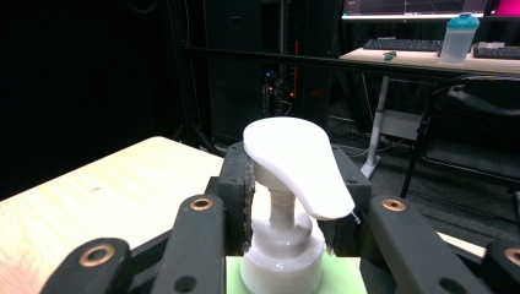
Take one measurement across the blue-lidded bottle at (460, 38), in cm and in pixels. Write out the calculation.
Physical span ≈ 8.7 cm
Endpoints: (446, 33), (471, 43)
Span in pixels = √((471 − 446)² + (43 − 33)²) = 27 px
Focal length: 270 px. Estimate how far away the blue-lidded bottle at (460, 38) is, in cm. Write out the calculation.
Depth = focal length × physical span / span in pixels = 270 × 8.7 / 27 = 87.0 cm
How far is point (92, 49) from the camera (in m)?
1.197
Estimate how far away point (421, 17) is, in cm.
123.6
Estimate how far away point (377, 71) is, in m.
0.925
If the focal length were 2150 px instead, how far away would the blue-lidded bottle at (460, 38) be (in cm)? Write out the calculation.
Depth = focal length × physical span / span in pixels = 2150 × 8.7 / 27 = 692.8 cm
